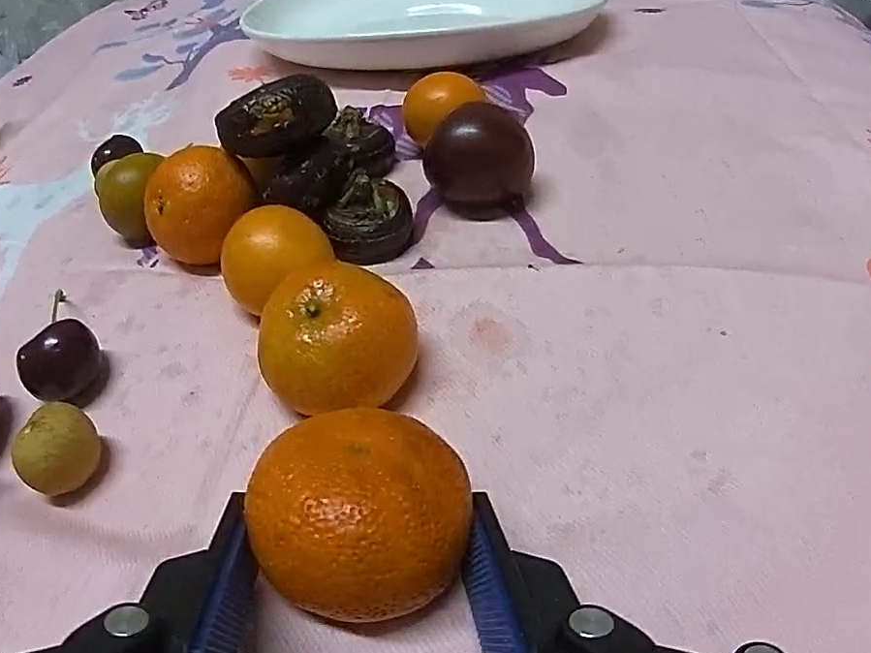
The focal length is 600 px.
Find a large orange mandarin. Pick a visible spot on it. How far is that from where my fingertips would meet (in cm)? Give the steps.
Where the fingertips would meet: at (366, 523), depth ≈ 12.9 cm
Large orange mandarin: at (359, 496), depth ≈ 9.6 cm
Ahead = object depth - fingertip depth = 9.6 - 12.9 = -3.3 cm
Right of the fingertips ≈ -0.1 cm
Down from the fingertips ≈ -1.4 cm
Straight-line distance = sqrt(ahead^2 + right^2 + down^2) = sqrt((-3.3)^2 + (-0.1)^2 + (-1.4)^2) = 3.6 cm
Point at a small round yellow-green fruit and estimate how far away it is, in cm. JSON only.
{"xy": [58, 449], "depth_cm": 14.7}
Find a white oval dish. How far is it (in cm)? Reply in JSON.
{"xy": [414, 11], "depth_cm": 40.9}
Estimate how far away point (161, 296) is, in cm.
21.1
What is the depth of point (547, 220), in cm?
20.8
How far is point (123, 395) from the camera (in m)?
0.18
